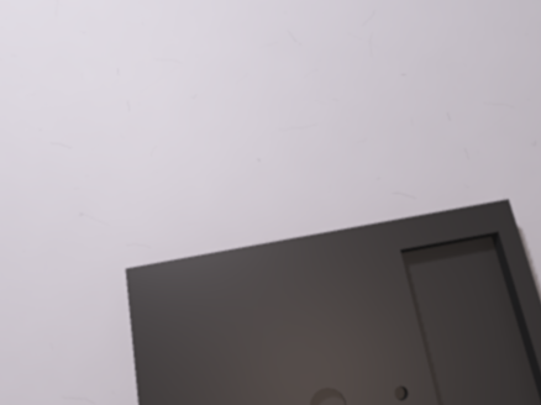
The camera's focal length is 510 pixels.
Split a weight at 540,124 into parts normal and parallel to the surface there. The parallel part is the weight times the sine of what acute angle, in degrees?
around 0 deg

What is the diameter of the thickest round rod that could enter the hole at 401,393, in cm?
around 0.6 centimeters

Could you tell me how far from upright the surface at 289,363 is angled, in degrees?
around 90 deg

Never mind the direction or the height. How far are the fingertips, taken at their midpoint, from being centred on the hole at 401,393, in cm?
around 4.8 centimeters

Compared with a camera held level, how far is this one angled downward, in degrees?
around 71 deg

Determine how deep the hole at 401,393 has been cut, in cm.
around 0.8 centimeters

